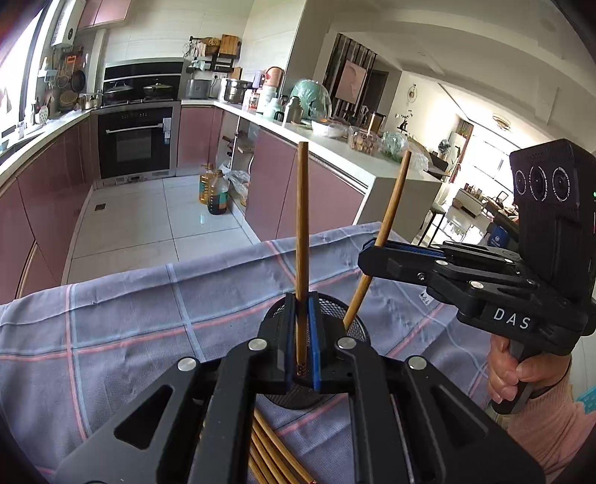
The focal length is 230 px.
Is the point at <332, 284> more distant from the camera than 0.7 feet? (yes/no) yes
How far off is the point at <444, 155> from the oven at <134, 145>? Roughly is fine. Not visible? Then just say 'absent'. roughly 22 feet
